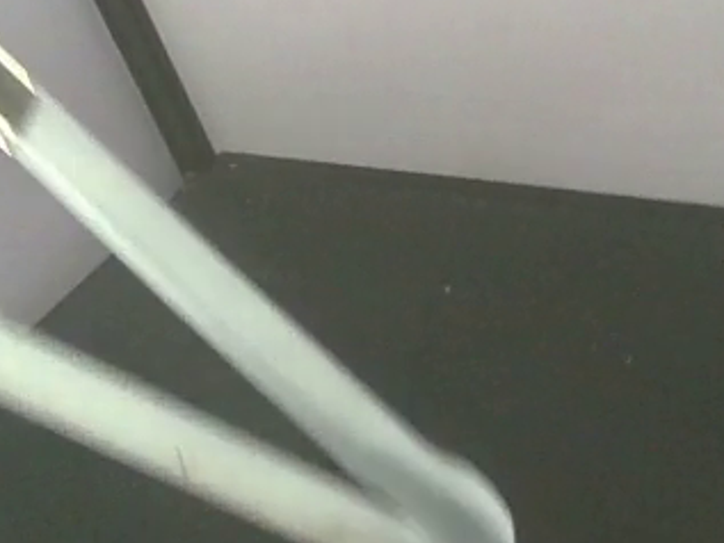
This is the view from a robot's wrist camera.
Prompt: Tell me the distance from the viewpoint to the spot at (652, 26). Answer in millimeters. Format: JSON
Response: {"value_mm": 595}

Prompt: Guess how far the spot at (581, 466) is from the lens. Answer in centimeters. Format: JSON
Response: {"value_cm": 51.2}

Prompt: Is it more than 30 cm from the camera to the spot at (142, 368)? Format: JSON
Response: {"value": true}

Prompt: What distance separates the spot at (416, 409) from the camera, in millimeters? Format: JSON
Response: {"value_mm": 581}

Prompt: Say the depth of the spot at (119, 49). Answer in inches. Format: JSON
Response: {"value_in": 34.9}

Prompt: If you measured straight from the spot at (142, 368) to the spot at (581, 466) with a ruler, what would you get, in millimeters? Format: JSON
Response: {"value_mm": 329}

